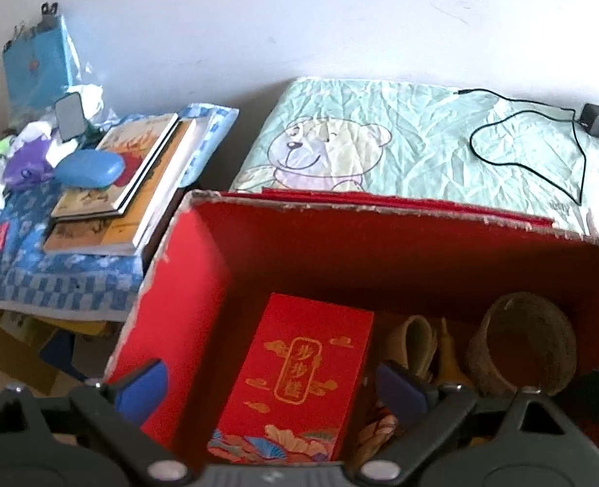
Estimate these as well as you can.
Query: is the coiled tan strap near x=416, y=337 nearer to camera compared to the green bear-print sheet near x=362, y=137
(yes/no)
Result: yes
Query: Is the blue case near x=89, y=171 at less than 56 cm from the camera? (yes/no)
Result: yes
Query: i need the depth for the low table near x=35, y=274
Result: 38.6 cm
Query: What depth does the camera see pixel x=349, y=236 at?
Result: 21.8 cm
